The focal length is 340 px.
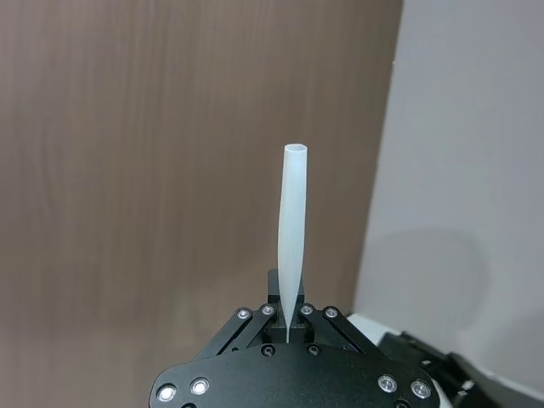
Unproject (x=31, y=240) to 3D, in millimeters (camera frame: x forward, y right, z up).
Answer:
(270, -197, -26)

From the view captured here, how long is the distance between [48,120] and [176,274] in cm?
20.6

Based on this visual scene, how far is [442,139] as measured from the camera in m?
0.651

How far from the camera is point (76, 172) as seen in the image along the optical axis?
0.284 meters

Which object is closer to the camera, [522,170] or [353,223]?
[522,170]

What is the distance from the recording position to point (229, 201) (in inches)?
16.80

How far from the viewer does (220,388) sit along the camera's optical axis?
0.096 meters

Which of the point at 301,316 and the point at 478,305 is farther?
the point at 478,305

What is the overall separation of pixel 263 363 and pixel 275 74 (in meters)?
0.401

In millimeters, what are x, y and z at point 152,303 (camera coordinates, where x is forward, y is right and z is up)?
(373, -134, -107)

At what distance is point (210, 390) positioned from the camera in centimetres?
9.5

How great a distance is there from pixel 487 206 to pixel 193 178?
1.773 feet

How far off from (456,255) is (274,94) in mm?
491

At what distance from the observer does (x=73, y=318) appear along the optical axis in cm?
31.0

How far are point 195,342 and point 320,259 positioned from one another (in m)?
0.290

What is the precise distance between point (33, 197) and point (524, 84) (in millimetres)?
700

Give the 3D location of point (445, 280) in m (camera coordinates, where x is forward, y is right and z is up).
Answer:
(0.685, 0.357, -0.148)

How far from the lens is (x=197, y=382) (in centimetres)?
9.8

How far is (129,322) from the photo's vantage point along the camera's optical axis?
356 millimetres

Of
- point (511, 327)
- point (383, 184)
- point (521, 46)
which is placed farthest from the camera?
point (383, 184)

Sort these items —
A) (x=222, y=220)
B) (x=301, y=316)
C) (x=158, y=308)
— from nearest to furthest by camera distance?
(x=301, y=316) → (x=158, y=308) → (x=222, y=220)

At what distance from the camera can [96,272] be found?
31.7 cm

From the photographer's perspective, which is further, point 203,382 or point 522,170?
point 522,170
